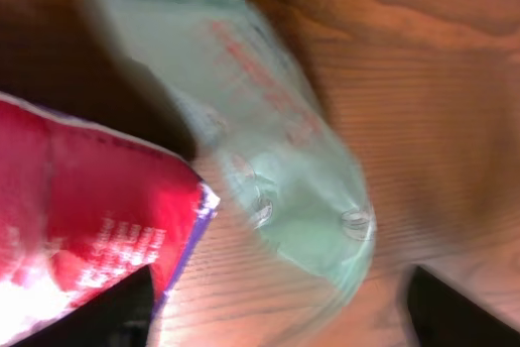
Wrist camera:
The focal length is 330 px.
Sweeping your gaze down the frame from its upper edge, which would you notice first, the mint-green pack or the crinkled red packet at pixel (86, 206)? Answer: The mint-green pack.
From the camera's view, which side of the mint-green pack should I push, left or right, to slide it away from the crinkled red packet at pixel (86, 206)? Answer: Left.
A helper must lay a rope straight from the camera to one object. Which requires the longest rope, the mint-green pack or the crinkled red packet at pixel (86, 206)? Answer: The mint-green pack.
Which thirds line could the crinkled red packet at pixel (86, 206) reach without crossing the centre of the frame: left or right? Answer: Left.
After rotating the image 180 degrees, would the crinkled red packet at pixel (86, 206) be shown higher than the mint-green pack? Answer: Yes.
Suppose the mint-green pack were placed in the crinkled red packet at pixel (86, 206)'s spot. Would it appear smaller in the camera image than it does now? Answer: No.
